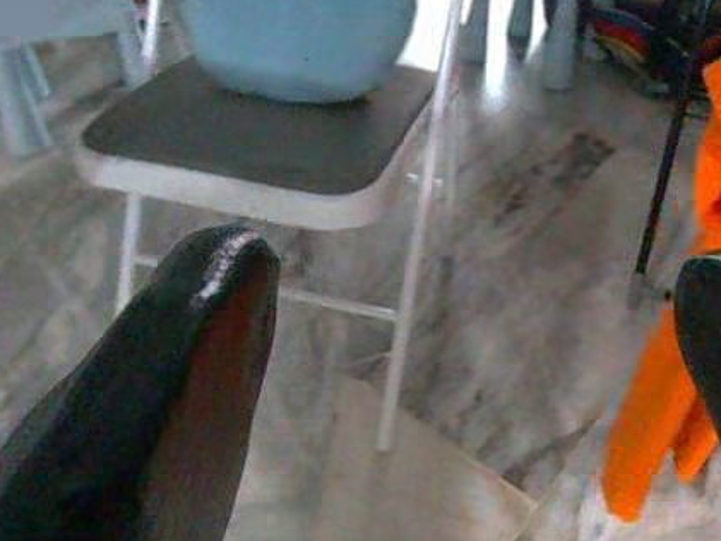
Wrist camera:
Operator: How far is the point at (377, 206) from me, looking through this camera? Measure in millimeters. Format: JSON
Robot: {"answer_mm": 741}
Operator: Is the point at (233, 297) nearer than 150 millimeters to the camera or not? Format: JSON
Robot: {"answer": true}
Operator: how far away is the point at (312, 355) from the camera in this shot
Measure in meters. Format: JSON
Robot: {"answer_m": 1.063}
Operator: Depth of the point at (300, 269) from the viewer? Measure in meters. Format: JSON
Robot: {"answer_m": 1.198}
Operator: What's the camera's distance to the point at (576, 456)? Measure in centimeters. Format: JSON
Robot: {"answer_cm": 93.3}
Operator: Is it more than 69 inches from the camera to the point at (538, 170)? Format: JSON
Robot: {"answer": false}
